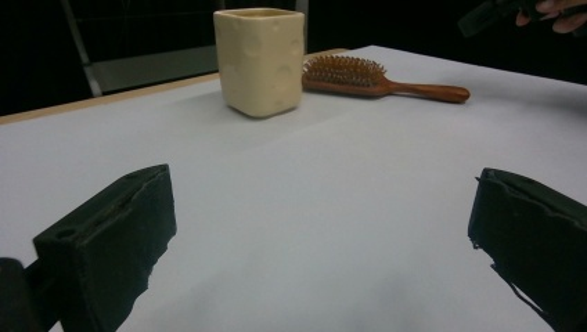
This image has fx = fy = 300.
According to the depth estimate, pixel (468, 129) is 0.34m from the camera.
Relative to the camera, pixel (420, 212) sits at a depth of 0.22m.
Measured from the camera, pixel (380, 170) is 0.27m away.
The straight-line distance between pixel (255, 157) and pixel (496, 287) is 0.20m.
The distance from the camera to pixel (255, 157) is 0.28m.
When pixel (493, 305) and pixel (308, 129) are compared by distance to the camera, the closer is pixel (493, 305).
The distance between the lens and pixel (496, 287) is 0.17m.
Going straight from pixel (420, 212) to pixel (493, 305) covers 0.07m.
